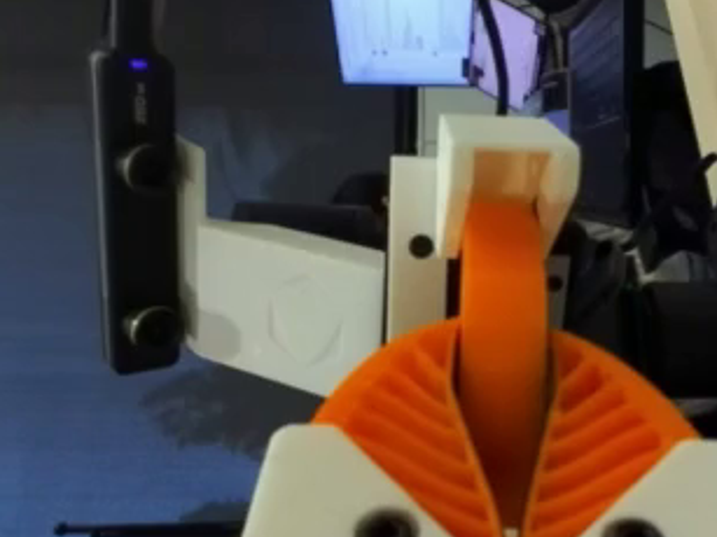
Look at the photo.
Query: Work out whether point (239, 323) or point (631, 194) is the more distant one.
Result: point (631, 194)
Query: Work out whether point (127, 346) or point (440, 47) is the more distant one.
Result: point (440, 47)
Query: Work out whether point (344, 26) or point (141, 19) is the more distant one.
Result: point (344, 26)
